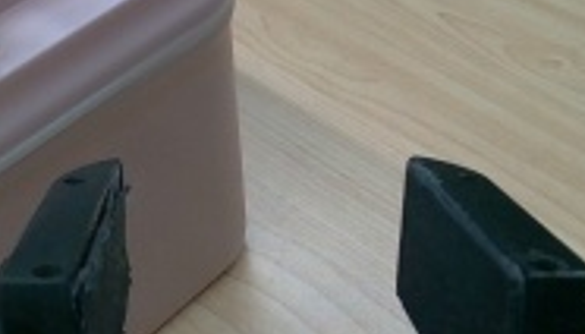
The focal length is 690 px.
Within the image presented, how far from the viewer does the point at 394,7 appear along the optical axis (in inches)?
14.80

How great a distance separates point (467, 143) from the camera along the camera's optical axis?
12.50 inches

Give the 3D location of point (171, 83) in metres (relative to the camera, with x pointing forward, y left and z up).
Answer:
(0.178, 0.032, 0.022)

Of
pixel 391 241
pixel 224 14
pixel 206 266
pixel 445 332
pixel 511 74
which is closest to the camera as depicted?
pixel 445 332

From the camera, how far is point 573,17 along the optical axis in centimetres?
36.8

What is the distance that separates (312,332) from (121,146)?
11.9 centimetres

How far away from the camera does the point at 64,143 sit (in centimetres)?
16.0

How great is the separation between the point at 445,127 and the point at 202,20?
0.176 meters

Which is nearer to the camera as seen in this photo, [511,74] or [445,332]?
[445,332]

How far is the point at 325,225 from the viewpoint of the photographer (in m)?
0.291

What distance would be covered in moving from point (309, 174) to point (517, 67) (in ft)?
0.391

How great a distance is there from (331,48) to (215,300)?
0.152m

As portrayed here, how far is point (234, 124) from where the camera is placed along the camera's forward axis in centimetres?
22.0

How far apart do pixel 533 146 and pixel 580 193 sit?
0.029 m

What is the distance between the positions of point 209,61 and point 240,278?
11.6 cm

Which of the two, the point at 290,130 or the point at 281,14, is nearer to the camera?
the point at 290,130

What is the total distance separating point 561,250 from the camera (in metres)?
0.078

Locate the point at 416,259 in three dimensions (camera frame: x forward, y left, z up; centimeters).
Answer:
(10.0, -1.7, -1.3)

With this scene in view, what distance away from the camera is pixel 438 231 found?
0.092 meters

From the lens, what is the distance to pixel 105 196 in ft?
0.294

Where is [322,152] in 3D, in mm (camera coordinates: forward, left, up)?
(315, -13, 6)

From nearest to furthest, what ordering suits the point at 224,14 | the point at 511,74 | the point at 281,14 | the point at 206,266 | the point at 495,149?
the point at 224,14
the point at 206,266
the point at 495,149
the point at 511,74
the point at 281,14

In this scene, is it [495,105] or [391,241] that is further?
[495,105]
